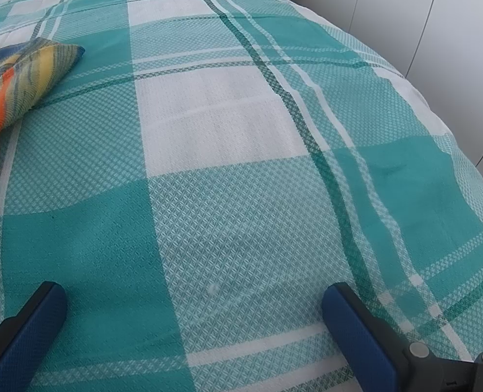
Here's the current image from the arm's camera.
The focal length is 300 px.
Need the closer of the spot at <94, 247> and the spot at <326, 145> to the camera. spot at <94, 247>
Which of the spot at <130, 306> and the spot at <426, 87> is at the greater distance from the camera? spot at <426, 87>
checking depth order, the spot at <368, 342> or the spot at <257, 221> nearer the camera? spot at <368, 342>
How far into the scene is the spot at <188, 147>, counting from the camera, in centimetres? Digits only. 13.2
